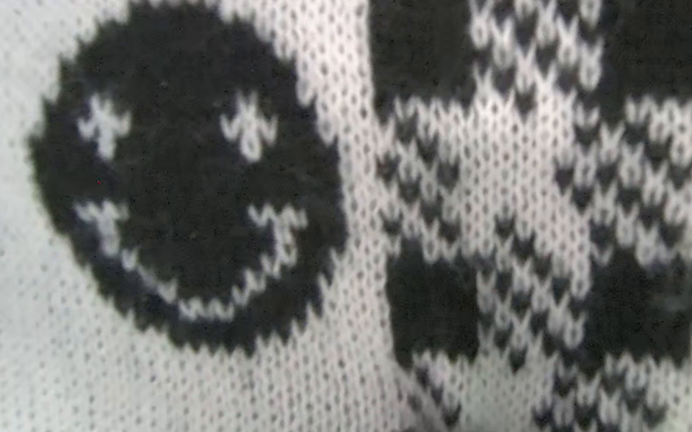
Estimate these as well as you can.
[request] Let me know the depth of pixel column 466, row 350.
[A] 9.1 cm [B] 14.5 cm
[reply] A
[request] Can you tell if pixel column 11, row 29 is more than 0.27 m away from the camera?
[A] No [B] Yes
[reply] A
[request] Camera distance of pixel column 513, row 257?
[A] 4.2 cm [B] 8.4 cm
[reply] B
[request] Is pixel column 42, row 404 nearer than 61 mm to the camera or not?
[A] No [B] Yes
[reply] A
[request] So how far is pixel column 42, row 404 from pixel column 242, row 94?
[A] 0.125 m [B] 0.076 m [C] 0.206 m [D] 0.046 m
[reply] B
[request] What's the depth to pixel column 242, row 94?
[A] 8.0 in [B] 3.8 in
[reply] B
